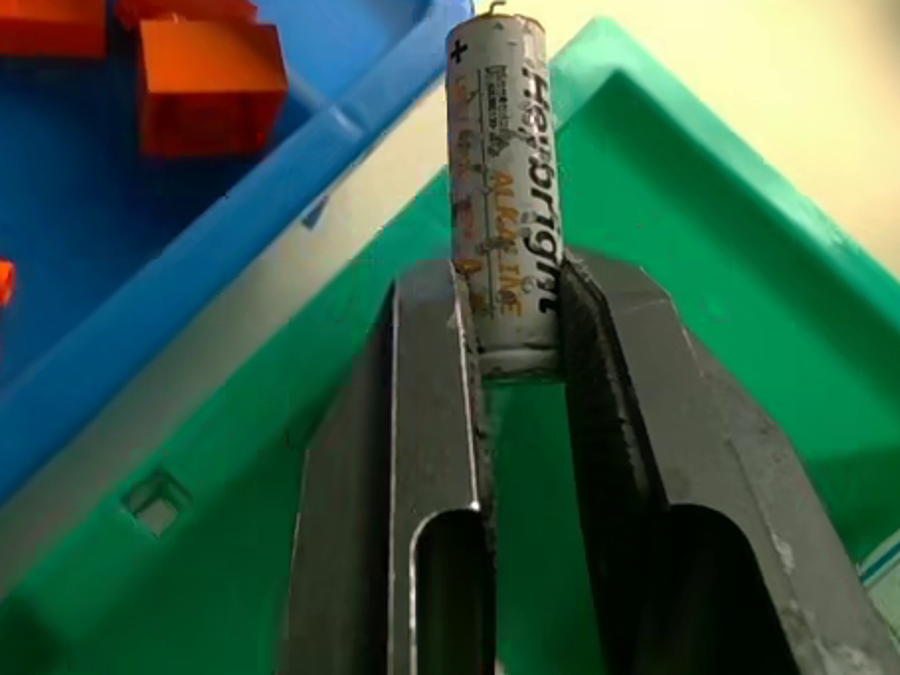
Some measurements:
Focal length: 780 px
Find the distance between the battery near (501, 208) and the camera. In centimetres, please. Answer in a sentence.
Relative to the camera, the battery near (501, 208) sits at a depth of 9.5 centimetres.
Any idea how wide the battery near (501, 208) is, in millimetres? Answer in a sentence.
From the image, the width of the battery near (501, 208) is estimated at 14 millimetres.
